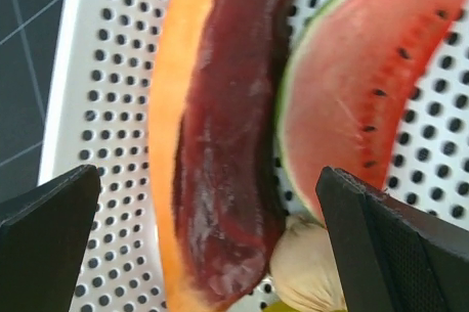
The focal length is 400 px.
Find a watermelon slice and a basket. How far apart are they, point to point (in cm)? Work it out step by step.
Watermelon slice: pixel (360, 57), depth ~ 18.8 cm
Basket: pixel (467, 152), depth ~ 19.4 cm
Difference across the image ~ 7.1 cm
Depth difference = 19.4 - 18.8 = 0.6 cm
Total distance = sqrt(difference across the image**2 + depth difference**2) = sqrt(7.1**2 + 0.6**2) = 7.1 cm
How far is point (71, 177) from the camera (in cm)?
12.5
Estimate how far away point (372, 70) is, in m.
0.189
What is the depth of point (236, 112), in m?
0.227
